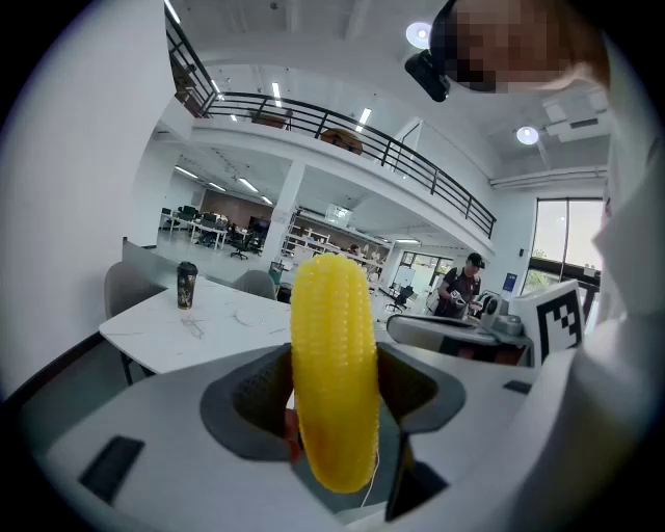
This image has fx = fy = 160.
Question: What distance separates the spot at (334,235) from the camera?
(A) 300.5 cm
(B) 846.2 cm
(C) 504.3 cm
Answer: (C) 504.3 cm

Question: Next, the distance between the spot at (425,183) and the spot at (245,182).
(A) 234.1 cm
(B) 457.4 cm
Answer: (B) 457.4 cm

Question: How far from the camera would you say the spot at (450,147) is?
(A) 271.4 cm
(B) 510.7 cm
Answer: (A) 271.4 cm

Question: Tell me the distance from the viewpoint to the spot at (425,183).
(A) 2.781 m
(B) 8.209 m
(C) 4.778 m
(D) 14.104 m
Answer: (A) 2.781 m

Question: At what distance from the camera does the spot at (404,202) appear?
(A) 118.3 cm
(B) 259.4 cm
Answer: (B) 259.4 cm

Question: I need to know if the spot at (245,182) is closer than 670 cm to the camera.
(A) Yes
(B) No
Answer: (A) Yes

